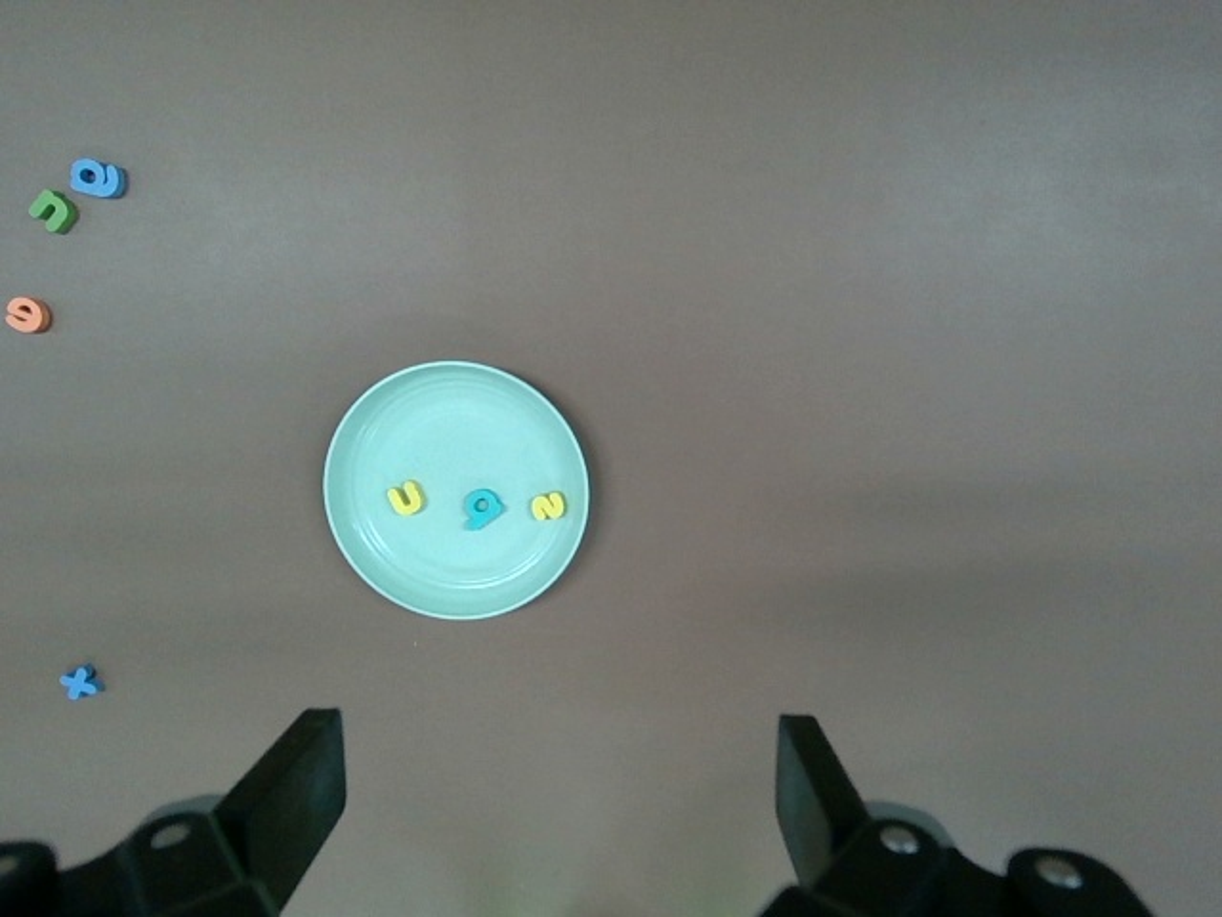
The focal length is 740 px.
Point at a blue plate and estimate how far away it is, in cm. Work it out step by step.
Location: (464, 430)
Edge pixels: (325, 490), (589, 490)
Apparent span = 589 − 325 = 264 px
True span ≈ 19.8 cm
Depth = focal length × true span / apparent span = 740 × 19.8 / 264 = 55.5 cm
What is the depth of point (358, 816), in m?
0.633
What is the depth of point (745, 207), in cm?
53.6
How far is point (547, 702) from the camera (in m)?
0.611
